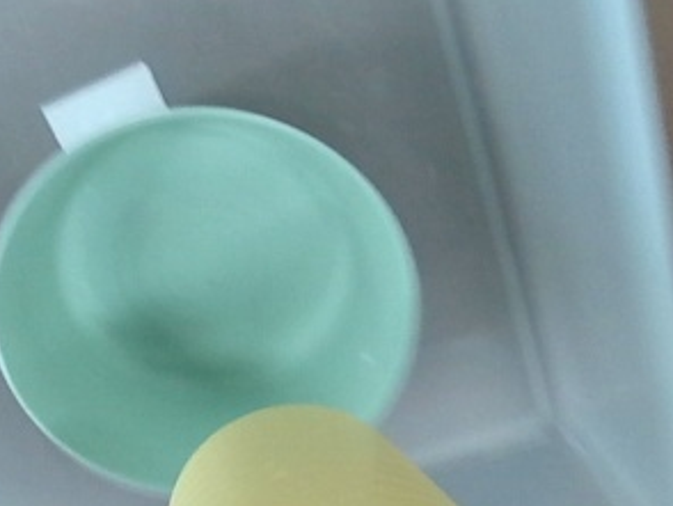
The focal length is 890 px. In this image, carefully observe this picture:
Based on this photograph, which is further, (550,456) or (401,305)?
(550,456)

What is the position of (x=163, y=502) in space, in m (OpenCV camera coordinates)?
(-0.067, 0.097, 0.333)

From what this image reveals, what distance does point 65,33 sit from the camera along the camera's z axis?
26.2cm

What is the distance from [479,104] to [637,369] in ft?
0.31

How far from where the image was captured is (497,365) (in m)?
0.32

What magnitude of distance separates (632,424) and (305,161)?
132 mm

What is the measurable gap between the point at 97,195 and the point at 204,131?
40 millimetres

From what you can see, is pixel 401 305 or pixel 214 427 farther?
pixel 214 427

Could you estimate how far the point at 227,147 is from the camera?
280 mm

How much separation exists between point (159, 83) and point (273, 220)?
2.23 inches

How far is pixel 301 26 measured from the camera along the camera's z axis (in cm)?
27.0

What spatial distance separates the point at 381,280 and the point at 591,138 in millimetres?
75

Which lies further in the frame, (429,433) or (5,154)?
(429,433)

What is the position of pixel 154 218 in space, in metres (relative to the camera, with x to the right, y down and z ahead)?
(-0.060, -0.011, 0.286)

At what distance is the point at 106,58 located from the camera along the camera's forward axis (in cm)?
26.6

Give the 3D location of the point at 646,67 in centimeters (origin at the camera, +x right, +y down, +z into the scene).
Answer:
(9.2, -5.5, 29.0)

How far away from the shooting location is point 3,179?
276mm

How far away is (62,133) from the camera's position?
0.897 ft

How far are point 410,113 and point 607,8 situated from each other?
6.3 cm

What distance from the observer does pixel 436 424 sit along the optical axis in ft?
1.08

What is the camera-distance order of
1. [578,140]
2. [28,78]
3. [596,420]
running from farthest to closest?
[596,420] > [578,140] > [28,78]

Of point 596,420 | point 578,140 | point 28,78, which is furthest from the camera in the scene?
point 596,420

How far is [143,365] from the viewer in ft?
1.00
